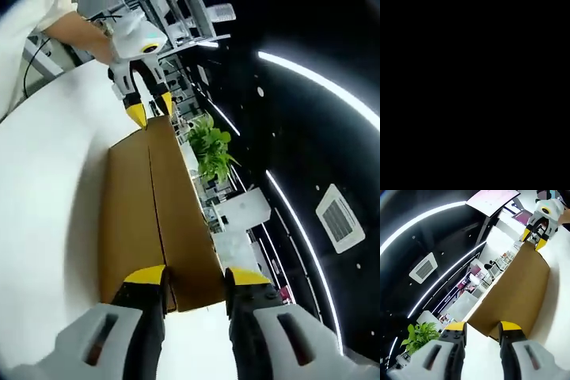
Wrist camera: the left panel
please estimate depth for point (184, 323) 25.8 cm.
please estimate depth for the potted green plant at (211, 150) 79.4 cm.
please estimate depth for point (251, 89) 304.4 cm.
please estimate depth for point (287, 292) 237.0 cm.
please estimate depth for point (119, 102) 44.2 cm.
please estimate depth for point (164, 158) 20.2 cm.
